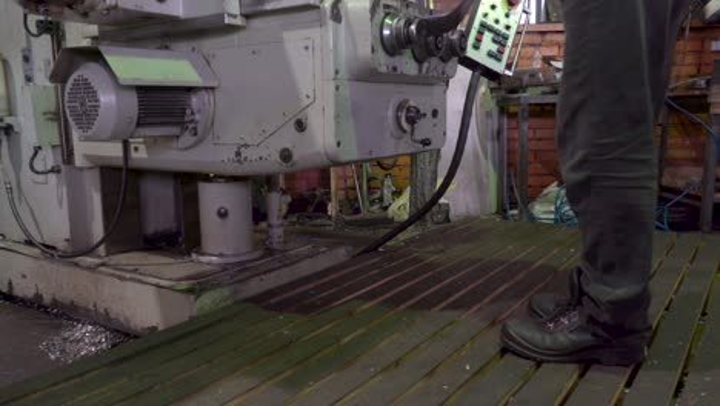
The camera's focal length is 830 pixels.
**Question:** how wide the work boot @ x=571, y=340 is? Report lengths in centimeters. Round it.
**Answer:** 12 centimeters

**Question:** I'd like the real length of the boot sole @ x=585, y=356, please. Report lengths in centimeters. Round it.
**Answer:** 30 centimeters

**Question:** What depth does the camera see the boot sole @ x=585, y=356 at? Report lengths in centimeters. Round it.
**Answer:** 178 centimeters

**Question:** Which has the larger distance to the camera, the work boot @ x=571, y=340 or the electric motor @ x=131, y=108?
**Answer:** the electric motor

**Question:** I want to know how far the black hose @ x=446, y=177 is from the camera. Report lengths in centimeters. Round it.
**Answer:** 260 centimeters

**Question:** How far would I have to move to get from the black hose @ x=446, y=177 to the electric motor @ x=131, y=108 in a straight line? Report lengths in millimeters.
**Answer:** 997 millimeters

